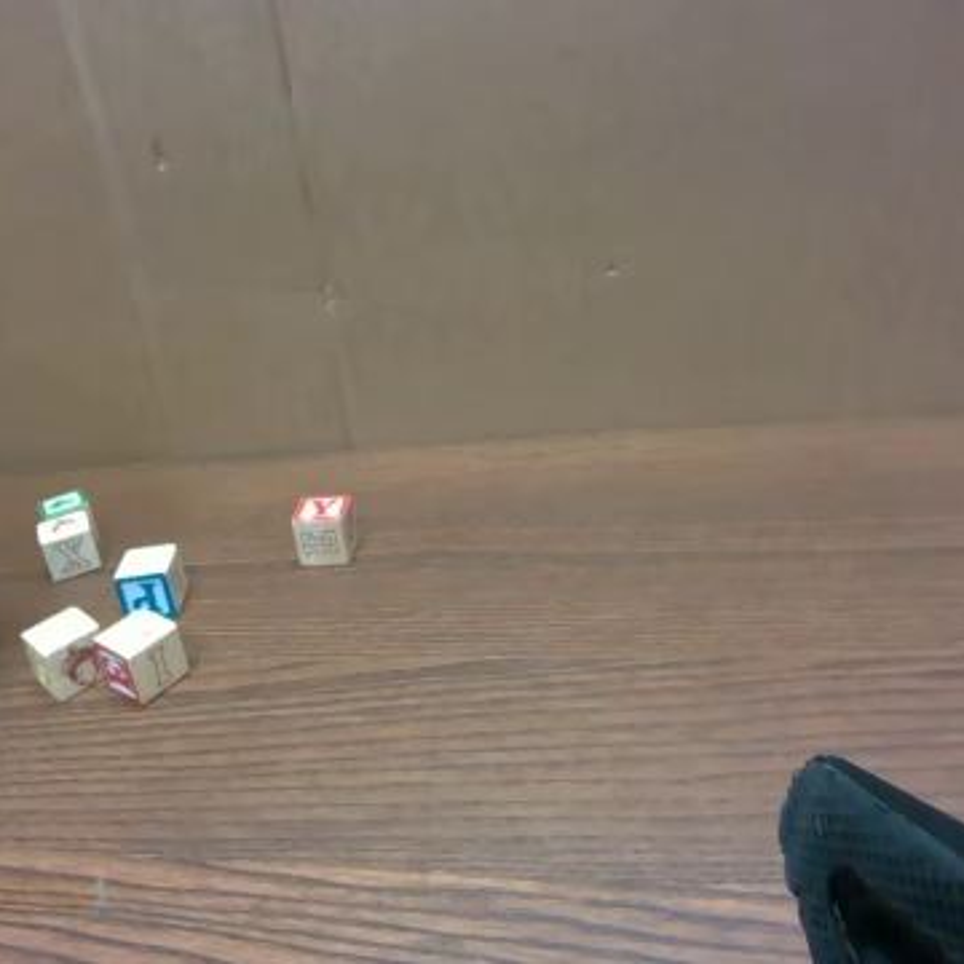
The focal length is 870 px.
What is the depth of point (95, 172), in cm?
60.9
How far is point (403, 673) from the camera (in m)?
0.410
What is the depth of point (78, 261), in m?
0.643
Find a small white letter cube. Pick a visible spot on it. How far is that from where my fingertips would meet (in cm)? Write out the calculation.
Where the fingertips would meet: at (368, 797), depth ≈ 9.5 cm
Small white letter cube: at (60, 641), depth ≈ 42.5 cm
Forward = object depth - fingertip depth = 42.5 - 9.5 = 33.0 cm
Right of the fingertips ≈ -15.2 cm
Down from the fingertips ≈ 4.5 cm
Total distance = sqrt(forward^2 + right^2 + down^2) = sqrt(33.0^2 + (-15.2)^2 + 4.5^2) = 36.6 cm
